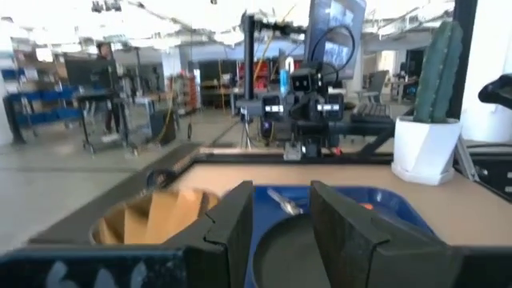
Measure how far the black plate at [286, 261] is from the gripper's fingertips. Answer: 25.7 centimetres
